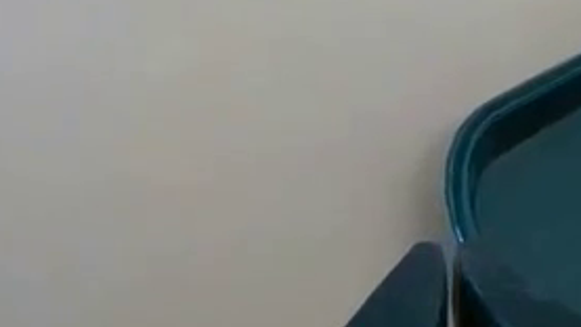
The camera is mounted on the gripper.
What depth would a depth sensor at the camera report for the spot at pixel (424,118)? about 33.6 cm
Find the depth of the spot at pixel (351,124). about 32.1 cm
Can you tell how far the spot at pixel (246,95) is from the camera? about 31.5 cm
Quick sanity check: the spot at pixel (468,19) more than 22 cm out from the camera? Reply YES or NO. YES
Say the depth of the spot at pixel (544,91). about 34.1 cm
